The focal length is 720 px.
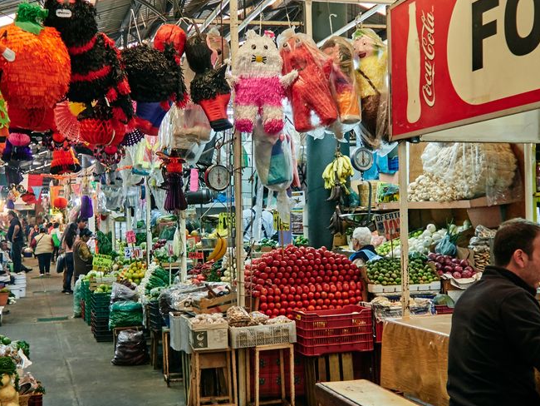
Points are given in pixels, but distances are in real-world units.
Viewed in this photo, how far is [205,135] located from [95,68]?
5.53 ft

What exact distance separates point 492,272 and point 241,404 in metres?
4.01

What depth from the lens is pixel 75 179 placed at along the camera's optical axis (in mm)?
25947

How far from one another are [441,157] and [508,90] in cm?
413

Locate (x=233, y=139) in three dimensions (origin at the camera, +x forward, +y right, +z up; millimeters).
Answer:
(6995, -361, 621)

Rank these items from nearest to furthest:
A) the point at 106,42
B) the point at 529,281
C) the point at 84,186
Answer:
the point at 529,281
the point at 106,42
the point at 84,186

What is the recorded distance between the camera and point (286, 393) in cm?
674

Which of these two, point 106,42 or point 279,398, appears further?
point 279,398

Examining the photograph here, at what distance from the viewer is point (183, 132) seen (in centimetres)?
658

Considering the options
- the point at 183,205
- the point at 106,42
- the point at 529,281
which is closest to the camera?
the point at 529,281

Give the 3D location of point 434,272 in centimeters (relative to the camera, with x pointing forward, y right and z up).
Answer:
(705, 162, -69)

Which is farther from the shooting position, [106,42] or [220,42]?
[220,42]

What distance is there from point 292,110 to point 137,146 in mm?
4381

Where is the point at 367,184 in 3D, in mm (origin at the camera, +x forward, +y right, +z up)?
(10326, 1412, 270)

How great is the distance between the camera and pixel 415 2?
3.95 meters

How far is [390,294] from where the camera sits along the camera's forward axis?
709 cm

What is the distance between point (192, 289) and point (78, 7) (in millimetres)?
3961

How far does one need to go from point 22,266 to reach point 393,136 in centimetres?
2081

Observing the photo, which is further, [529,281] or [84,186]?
[84,186]

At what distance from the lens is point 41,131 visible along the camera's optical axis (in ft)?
17.9

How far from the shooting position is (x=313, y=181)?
31.7ft

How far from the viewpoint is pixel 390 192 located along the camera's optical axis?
9697 millimetres

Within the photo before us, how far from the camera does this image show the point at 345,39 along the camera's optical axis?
6651mm
